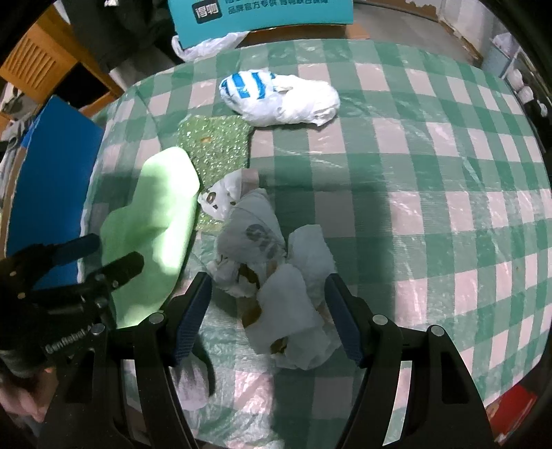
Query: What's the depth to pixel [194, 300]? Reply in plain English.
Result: About 3.5in.
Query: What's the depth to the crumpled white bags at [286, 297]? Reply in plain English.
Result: About 4.2in.
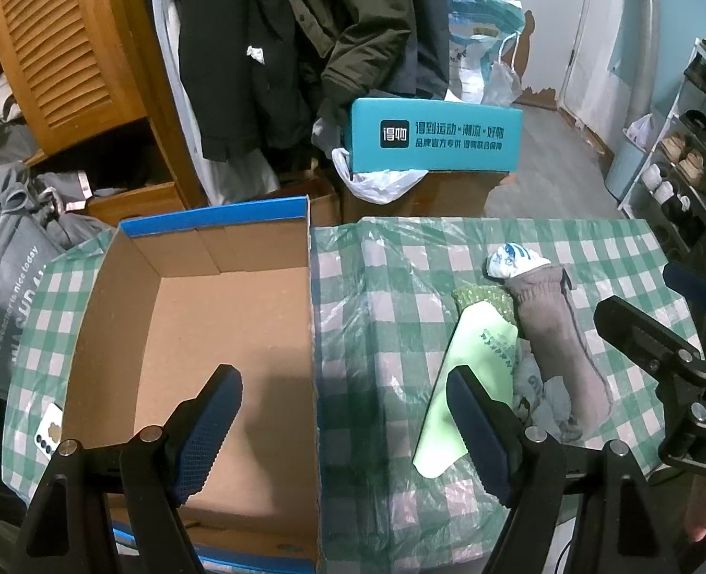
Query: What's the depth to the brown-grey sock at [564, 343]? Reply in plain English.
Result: About 11.6in.
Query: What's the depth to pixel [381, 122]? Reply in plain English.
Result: About 19.4in.
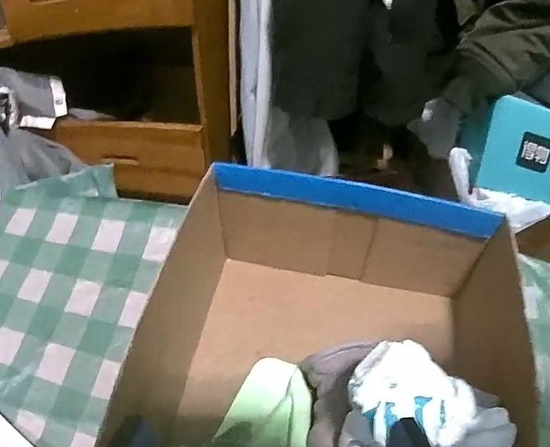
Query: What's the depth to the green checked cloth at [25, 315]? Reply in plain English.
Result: About 14.1in.
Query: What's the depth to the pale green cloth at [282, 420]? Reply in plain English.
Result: About 11.1in.
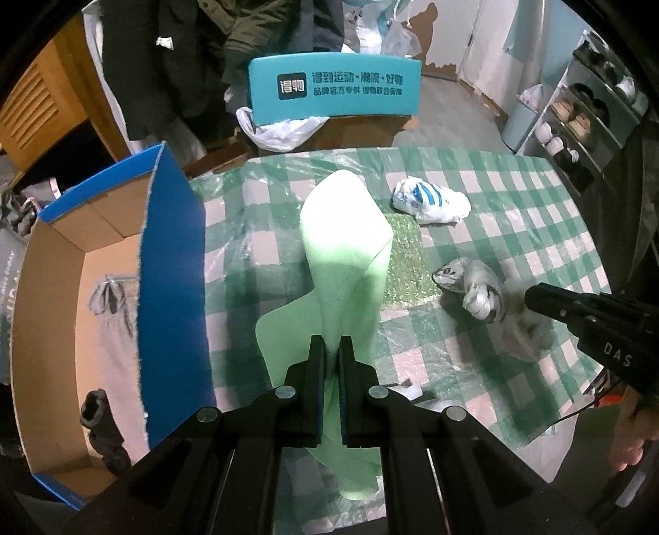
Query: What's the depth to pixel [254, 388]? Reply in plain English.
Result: About 7.4in.
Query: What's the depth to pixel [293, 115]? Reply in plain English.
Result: About 15.6in.
